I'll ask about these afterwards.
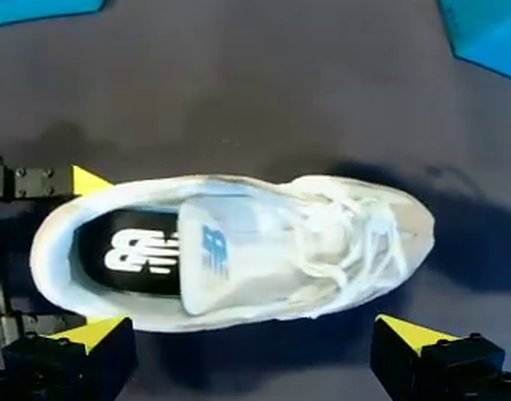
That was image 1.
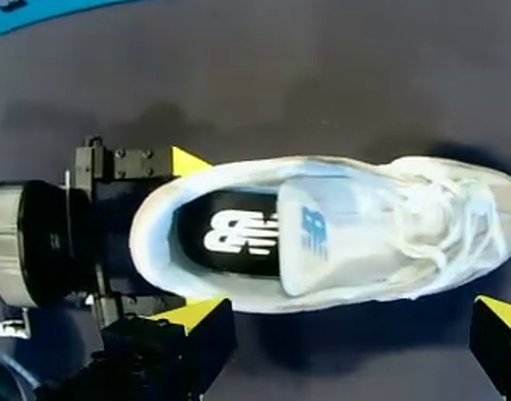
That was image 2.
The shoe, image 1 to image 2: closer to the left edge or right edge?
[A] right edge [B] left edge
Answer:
[A] right edge
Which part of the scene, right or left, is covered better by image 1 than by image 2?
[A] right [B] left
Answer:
[A] right
